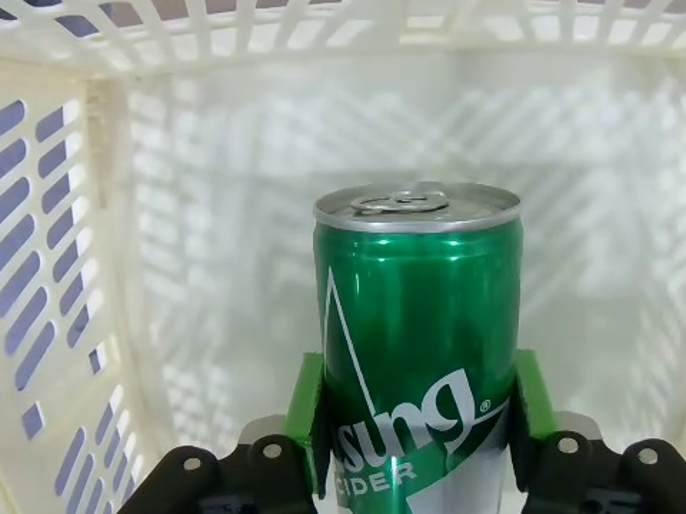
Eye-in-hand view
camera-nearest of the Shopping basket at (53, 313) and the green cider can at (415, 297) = green cider can
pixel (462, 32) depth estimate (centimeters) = 12.9
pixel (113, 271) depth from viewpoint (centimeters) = 18.2
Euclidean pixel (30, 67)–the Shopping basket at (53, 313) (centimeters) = 7.4
